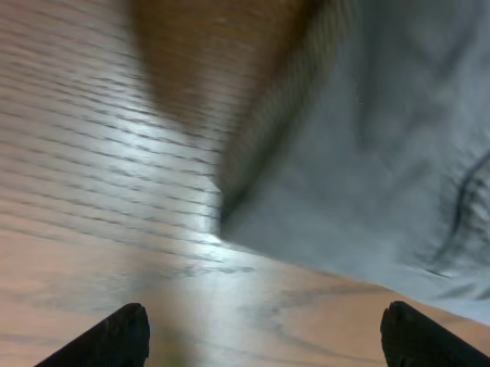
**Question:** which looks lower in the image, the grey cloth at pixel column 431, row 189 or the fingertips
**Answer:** The fingertips

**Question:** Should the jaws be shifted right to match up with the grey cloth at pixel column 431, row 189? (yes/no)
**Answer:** Yes

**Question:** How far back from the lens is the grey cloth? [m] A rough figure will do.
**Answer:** 0.17

